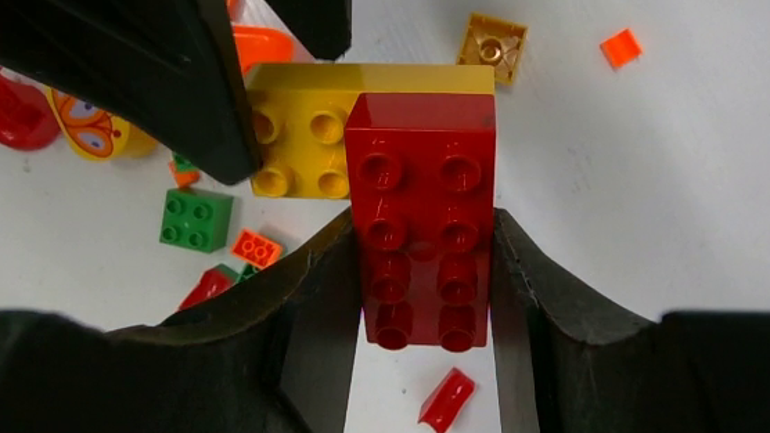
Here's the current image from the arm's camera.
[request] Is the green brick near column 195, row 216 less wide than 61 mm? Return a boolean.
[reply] True
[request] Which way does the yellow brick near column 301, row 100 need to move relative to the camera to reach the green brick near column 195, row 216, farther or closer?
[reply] Farther.
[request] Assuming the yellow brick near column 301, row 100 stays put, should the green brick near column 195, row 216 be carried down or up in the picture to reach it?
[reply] Up.
